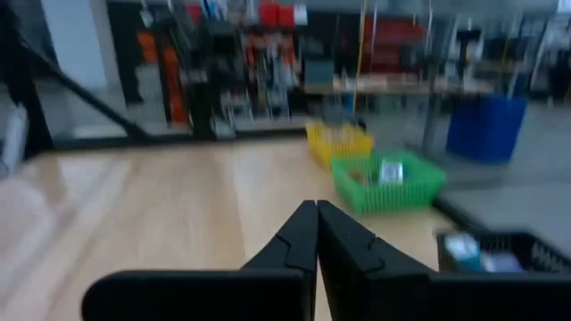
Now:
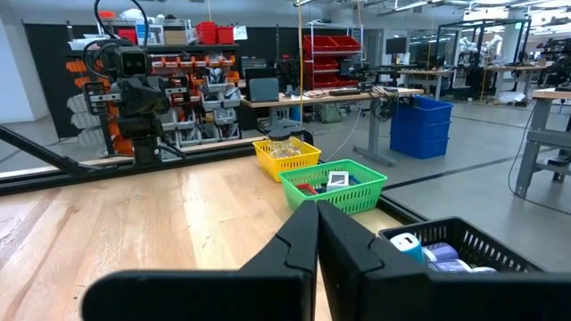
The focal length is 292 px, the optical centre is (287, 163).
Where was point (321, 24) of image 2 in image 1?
[386, 10]
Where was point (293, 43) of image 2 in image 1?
[353, 28]
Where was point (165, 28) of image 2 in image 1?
[229, 8]
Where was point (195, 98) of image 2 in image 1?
[252, 78]
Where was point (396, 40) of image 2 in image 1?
[469, 32]
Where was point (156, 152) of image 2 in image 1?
[212, 126]
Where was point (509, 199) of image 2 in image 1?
out of view
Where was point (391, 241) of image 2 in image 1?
[445, 242]
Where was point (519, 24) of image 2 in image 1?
out of view
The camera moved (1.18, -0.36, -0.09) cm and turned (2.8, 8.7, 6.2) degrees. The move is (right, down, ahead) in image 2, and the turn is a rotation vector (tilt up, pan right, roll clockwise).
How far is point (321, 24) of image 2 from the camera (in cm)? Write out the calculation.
Same point in image 1: (386, 10)
Lens distortion: small
Without the rotation = (386, 10) rotated by (-2.8, -8.7, -6.2) degrees = (322, 26)
Disparity in y = 26 - 24 = 2 px, too small to triangulate
Depth ≈ 443.6 cm
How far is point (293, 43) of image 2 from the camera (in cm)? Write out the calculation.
Same point in image 1: (353, 28)
Lens distortion: small
Without the rotation = (353, 28) rotated by (-2.8, -8.7, -6.2) degrees = (293, 44)
Disparity in y = 44 - 43 = 1 px, too small to triangulate
Depth ≈ 412.3 cm
